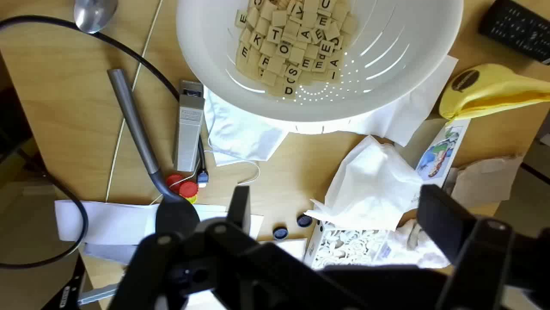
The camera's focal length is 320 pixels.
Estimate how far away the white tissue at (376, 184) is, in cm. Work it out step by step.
Real size ≈ 16.9 cm
Edges: (343, 228), (399, 155)
Size in the image = √((399 − 343)² + (228 − 155)²) = 92 px
Distance = focal length × real size / size in the image = 320 × 16.9 / 92 = 58.8 cm
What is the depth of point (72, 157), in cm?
47.9
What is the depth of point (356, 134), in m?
0.553
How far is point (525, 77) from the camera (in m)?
0.492
